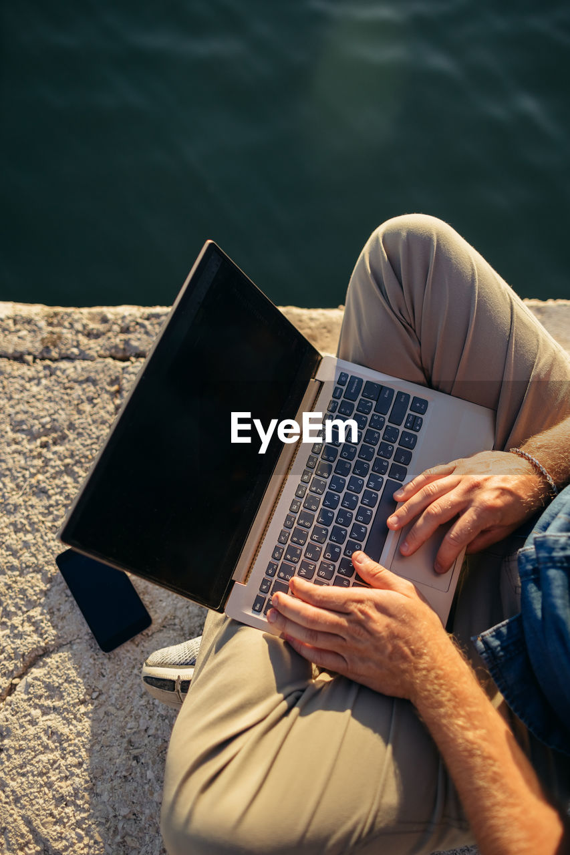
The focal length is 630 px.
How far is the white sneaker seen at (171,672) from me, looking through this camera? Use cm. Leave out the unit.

66.3

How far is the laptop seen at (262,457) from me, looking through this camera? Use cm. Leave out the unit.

60.2

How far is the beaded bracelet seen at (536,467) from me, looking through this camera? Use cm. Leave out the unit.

60.7

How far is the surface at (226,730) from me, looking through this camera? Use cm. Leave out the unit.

52.9

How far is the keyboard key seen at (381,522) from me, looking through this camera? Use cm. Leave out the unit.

60.5

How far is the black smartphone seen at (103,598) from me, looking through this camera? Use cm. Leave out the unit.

75.0

